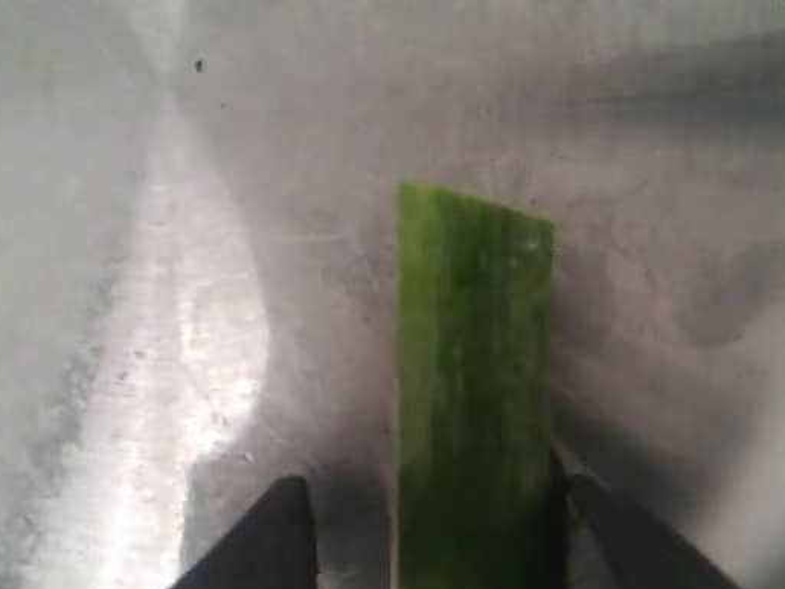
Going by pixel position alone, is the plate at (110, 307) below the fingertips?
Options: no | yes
no
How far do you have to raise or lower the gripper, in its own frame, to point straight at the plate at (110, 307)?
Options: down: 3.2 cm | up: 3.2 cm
up: 3.2 cm
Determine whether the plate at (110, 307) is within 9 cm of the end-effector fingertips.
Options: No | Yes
Yes
